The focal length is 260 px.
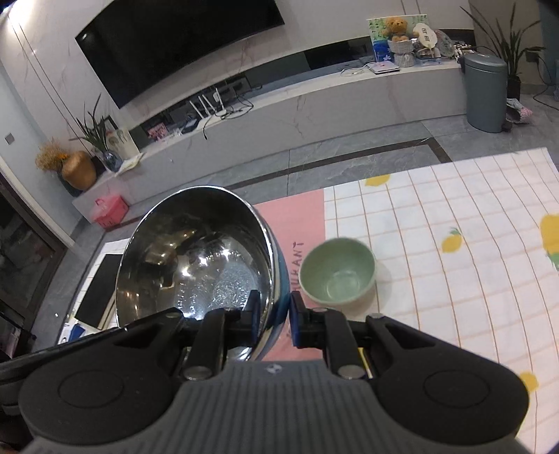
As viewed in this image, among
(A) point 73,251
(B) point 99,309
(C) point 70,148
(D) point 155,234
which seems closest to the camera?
(D) point 155,234

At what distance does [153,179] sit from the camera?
5.521 ft

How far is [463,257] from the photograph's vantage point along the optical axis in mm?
301

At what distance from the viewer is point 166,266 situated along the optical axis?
0.165 m

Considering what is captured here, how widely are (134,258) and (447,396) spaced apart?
175mm

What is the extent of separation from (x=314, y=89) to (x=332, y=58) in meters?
0.337

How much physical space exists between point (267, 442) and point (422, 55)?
1639 mm

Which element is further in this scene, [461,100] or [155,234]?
[461,100]

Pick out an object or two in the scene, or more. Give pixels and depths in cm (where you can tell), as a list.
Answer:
- grey bin [485, 91]
- steel bowl [196, 258]: 16.8 cm
- white checked tablecloth [454, 217]: 34.7 cm
- pale green bowl [337, 270]: 35.8 cm

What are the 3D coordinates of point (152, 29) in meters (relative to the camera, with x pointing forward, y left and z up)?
(1.026, 0.703, 1.179)

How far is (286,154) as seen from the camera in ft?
4.777

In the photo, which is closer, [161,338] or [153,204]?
[161,338]

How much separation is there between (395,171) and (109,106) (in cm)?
191.4

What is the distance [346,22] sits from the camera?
105.7cm

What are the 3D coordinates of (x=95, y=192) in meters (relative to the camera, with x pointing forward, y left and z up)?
(1.809, 1.509, 0.359)

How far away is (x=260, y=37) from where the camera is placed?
1176mm

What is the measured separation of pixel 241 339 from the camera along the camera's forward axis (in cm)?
8.7

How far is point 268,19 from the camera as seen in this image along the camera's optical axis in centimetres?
101.2
